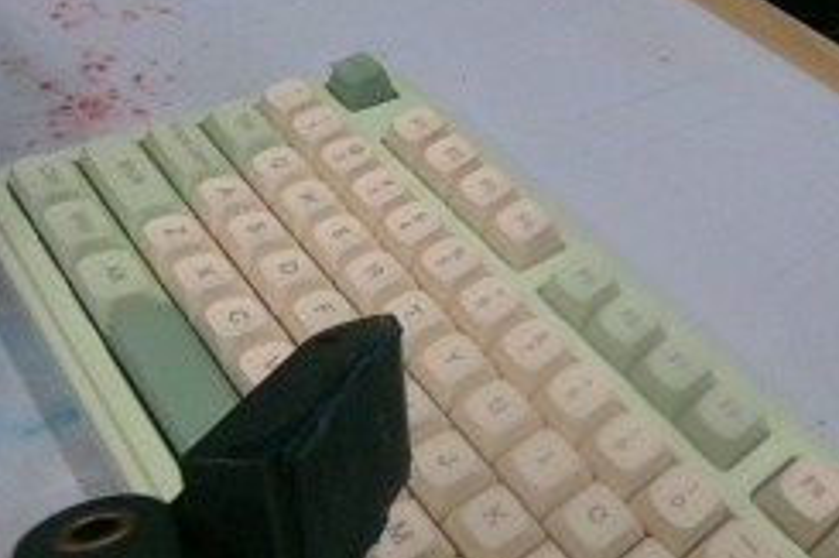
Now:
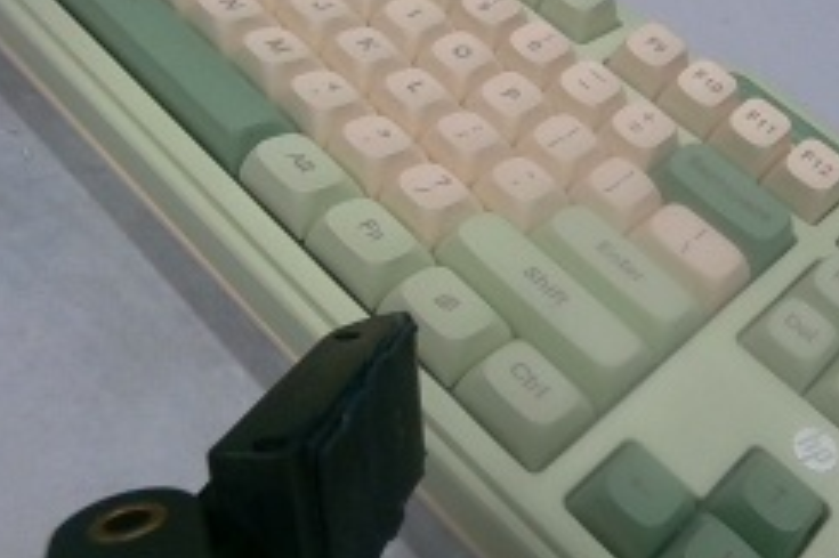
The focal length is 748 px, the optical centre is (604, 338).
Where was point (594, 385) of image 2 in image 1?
out of view
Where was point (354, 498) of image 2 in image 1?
on the gripper
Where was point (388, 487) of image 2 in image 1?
on the gripper
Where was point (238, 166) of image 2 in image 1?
out of view
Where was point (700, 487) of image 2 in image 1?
out of view
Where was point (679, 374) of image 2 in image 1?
out of view
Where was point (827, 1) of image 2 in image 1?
out of view
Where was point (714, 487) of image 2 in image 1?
out of view
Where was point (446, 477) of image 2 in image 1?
out of view
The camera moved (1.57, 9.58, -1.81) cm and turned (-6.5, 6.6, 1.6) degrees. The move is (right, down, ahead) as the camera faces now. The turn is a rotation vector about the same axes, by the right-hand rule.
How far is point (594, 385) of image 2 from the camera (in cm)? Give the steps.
In image 1: out of view, so can't triangulate
Depth ≈ 14.8 cm
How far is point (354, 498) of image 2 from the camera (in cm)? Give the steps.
In image 1: it moves with the camera, so can't triangulate
Depth ≈ 7.6 cm
